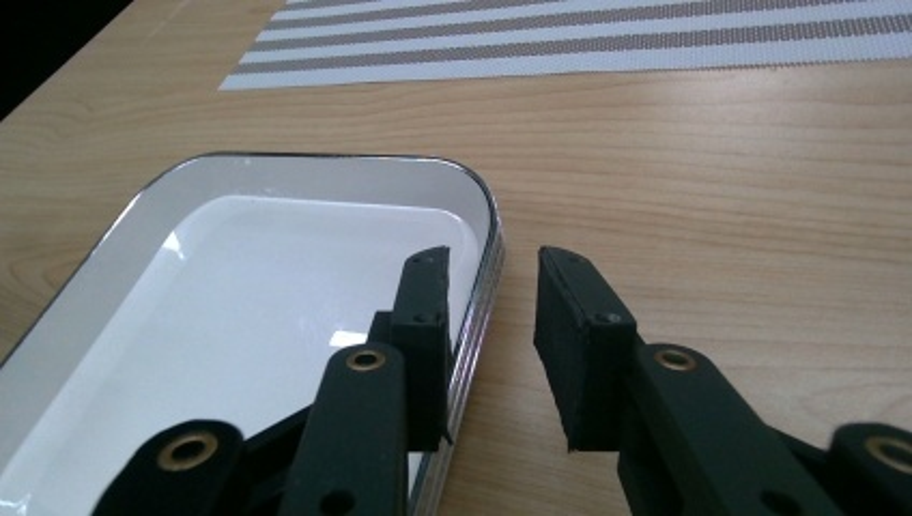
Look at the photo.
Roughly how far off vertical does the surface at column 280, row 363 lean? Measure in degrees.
82
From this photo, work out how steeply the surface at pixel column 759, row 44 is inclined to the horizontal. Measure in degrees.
0
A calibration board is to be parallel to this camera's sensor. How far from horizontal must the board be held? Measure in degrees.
37
